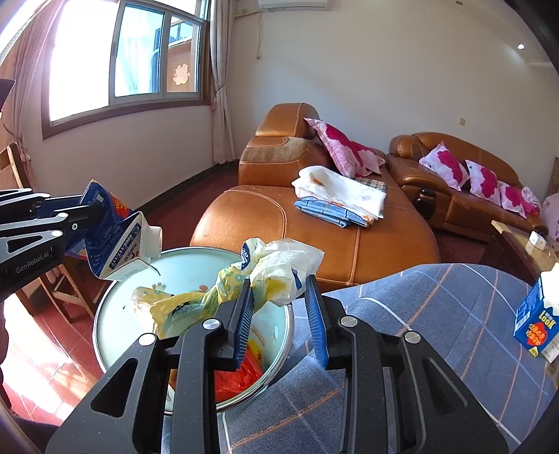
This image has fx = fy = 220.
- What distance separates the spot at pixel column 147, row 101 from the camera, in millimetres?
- 1274 millimetres
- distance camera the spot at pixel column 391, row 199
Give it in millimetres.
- 1010 millimetres
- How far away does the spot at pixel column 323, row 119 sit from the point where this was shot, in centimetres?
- 217.3 centimetres
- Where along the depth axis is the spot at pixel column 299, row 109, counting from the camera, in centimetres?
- 131.6 centimetres
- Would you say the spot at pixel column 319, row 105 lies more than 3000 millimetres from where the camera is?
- no
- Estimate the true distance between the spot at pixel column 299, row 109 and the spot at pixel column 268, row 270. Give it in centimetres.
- 147.4 centimetres
